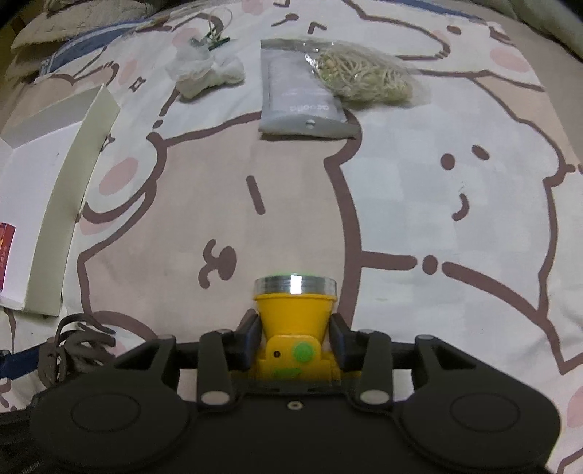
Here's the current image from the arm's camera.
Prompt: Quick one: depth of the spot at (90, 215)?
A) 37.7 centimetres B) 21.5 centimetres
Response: B

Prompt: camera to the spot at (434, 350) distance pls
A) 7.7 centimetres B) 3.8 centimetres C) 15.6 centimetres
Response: A

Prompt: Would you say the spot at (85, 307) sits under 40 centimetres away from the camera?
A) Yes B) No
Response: A

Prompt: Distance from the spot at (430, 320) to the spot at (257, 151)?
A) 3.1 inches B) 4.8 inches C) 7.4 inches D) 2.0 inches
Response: C

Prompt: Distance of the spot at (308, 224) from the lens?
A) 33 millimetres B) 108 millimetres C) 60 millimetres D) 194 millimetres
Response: D

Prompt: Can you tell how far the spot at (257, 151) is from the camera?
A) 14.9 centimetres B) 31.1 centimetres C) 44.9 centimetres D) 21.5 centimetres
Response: D

